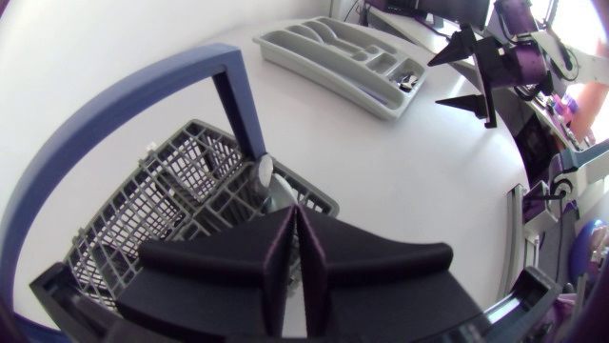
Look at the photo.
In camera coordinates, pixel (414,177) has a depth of 29.1 cm.
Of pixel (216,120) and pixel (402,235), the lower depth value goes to pixel (402,235).
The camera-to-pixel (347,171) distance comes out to 29.4 cm.
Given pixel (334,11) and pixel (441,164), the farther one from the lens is pixel (334,11).
